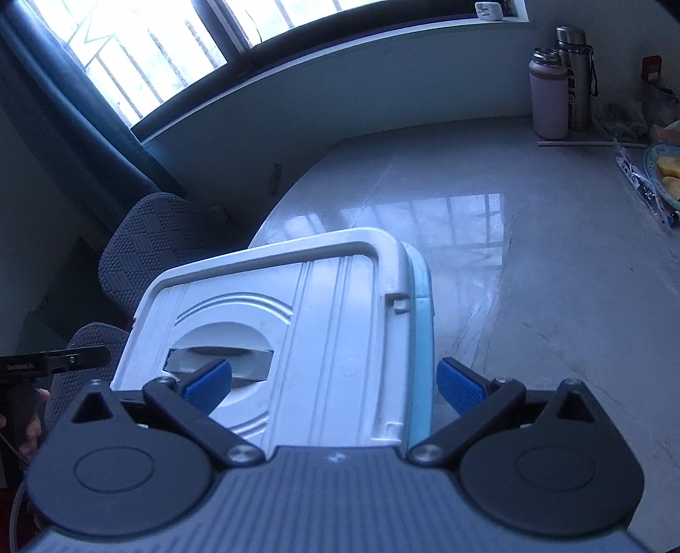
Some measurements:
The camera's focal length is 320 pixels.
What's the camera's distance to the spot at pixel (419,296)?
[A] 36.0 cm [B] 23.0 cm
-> [B]
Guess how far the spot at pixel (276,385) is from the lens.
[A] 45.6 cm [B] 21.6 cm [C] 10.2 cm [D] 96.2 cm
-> [B]
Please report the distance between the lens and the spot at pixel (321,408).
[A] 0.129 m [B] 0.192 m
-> [B]
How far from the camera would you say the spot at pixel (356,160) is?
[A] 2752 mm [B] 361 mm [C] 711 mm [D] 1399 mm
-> [C]
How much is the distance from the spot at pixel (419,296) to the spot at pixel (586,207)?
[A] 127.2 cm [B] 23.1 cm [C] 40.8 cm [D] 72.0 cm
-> [C]
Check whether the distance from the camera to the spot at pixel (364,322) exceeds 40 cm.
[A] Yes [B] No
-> [B]
